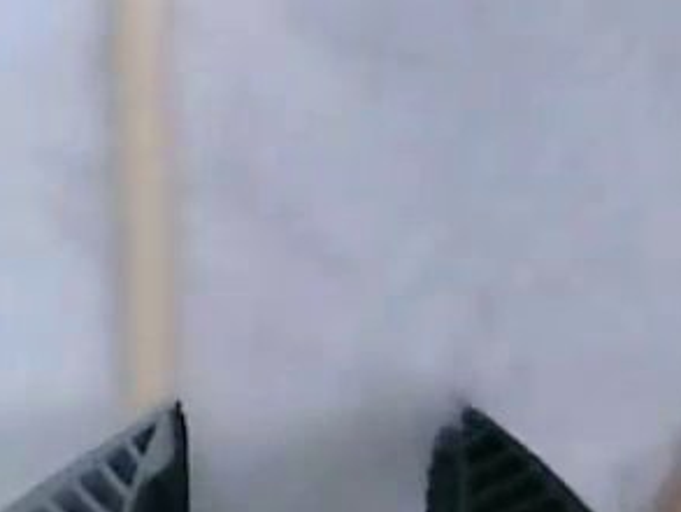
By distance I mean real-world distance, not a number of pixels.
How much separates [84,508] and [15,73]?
0.160 feet

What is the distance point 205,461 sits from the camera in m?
0.13

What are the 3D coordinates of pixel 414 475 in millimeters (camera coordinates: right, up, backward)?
(9, -27, -130)

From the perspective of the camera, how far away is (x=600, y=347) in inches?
4.90

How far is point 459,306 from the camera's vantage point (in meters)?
0.12

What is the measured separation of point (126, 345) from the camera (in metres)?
0.13

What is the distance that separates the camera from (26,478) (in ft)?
0.43

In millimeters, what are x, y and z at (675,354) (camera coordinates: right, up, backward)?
(38, -11, -125)

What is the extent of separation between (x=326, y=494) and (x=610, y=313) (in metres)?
0.04

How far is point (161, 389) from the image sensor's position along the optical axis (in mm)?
127

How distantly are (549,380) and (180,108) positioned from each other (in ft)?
0.17

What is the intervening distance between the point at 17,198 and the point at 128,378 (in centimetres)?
2.6

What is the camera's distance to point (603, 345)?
0.409 feet

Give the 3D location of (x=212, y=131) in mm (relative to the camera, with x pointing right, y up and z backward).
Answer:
(-14, 14, -118)

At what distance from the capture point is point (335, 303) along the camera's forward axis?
0.12m

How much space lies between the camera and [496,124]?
11.7 centimetres

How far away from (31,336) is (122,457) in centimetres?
2.1
